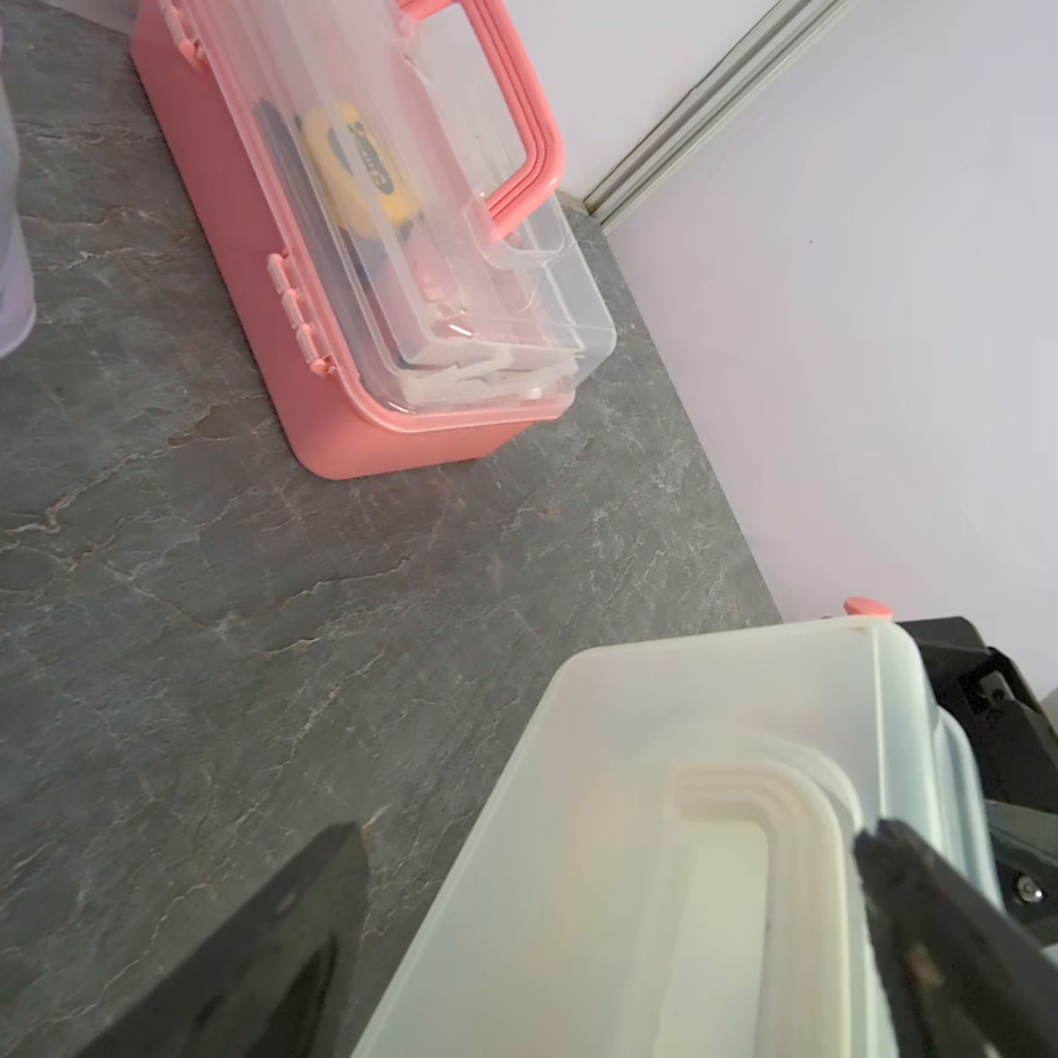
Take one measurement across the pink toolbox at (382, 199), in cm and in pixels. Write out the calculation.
Physical span ≈ 17.8 cm
Edge pixels: (219, 266), (556, 129)
Apparent span = √((556 − 219)² + (266 − 129)²) = 364 px
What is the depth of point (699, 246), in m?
0.710
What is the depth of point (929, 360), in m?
0.626
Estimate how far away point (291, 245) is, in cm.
25.8
